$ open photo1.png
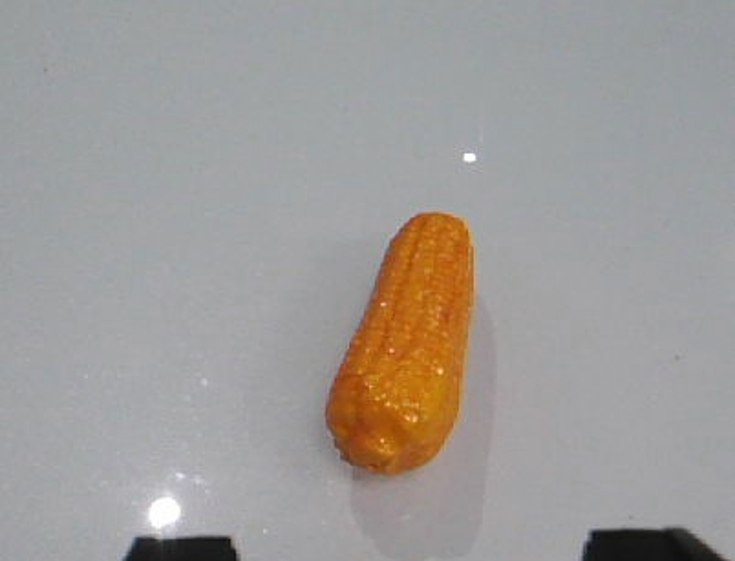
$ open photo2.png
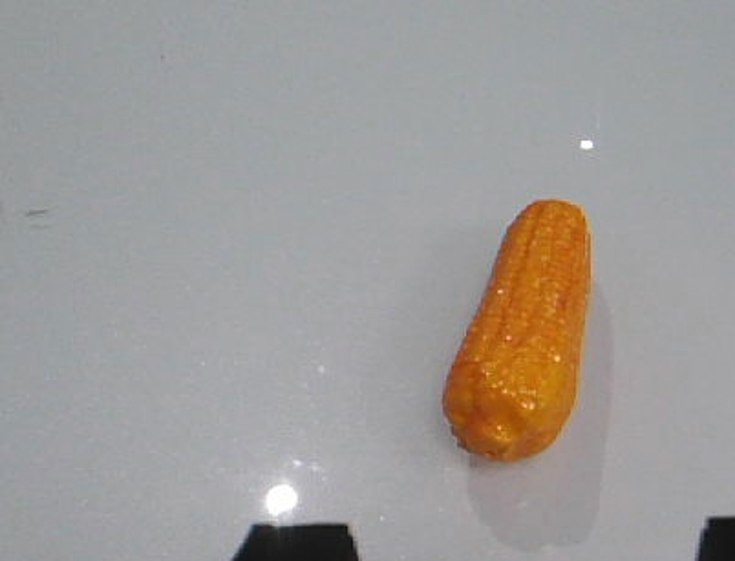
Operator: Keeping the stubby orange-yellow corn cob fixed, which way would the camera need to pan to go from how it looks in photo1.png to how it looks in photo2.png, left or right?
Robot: left
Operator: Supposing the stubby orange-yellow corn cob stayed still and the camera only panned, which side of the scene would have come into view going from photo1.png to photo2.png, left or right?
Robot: left
